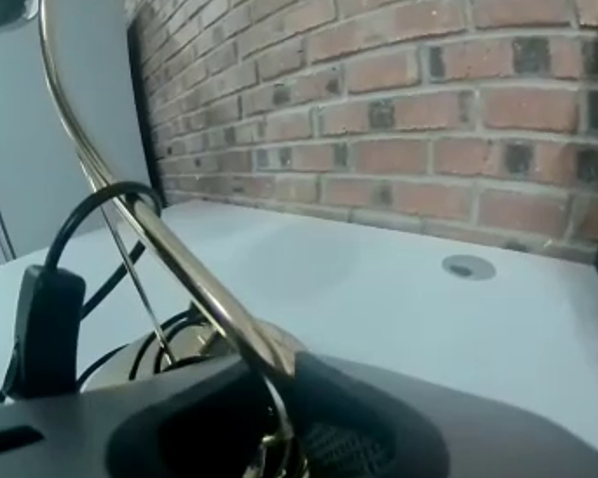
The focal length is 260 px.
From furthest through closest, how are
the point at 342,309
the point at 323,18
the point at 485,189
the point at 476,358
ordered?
the point at 323,18 > the point at 485,189 > the point at 342,309 > the point at 476,358

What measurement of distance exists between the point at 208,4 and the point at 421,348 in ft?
2.40

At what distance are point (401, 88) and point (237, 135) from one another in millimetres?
361

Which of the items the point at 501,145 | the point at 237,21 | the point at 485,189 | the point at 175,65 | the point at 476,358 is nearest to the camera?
the point at 476,358

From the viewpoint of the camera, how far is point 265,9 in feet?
1.23

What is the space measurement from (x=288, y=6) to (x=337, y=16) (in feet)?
0.34

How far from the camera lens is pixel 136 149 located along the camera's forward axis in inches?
29.59

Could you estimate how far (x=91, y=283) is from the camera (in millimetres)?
314

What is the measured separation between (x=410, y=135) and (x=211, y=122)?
47.4cm

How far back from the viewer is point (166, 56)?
0.63 m

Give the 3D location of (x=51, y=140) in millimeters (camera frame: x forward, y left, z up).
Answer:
(542, 700, 276)

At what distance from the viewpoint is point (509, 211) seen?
0.893 feet

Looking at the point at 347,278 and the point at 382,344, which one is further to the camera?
the point at 347,278

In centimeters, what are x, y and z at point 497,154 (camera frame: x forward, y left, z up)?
(26.0, -23.3, 9.6)

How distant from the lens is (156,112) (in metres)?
0.77

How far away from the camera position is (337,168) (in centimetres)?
41.4

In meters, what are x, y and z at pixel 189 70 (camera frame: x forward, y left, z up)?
(0.580, 0.284, 0.440)

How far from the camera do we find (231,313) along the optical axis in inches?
3.82

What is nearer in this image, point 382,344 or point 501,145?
point 382,344

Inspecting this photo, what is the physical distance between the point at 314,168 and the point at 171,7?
2.132 feet

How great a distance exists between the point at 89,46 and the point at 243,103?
0.60 m

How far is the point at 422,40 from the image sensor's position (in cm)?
26.2

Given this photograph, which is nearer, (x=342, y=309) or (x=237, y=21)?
(x=342, y=309)
